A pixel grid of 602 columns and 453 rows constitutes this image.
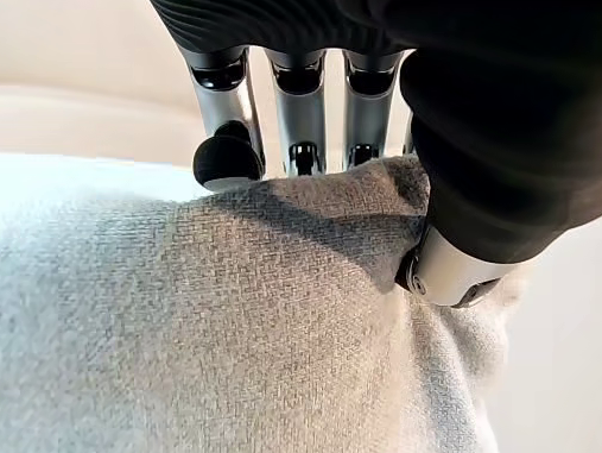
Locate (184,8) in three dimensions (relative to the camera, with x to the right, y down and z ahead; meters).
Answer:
(-0.025, -0.047, 0.084)

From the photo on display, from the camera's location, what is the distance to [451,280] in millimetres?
83

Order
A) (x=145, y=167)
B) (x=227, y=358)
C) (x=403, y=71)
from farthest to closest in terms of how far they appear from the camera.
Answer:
(x=145, y=167) > (x=227, y=358) > (x=403, y=71)

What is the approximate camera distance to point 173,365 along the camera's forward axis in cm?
9.2

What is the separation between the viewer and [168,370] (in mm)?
92

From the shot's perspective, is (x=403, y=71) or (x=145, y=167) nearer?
(x=403, y=71)

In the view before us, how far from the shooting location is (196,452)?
93 mm

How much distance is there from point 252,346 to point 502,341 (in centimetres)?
8.8

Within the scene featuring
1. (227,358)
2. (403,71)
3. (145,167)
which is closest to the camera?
(403,71)

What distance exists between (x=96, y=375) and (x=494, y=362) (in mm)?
117

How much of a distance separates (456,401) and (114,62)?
1.348ft

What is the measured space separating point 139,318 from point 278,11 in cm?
7.6

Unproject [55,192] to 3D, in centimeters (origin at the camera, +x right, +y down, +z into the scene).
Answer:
(-6.0, -0.8, 9.7)

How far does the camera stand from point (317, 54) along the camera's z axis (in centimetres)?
11.1

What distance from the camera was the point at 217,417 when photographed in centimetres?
9.2

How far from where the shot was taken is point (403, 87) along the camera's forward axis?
0.069 m

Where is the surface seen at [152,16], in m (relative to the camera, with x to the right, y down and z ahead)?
(-0.154, -0.220, 0.410)

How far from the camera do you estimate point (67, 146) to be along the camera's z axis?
353mm

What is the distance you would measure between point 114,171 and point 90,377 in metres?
0.054

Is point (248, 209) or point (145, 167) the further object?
point (145, 167)

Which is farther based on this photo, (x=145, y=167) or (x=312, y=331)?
(x=145, y=167)

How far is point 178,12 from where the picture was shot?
0.085 m
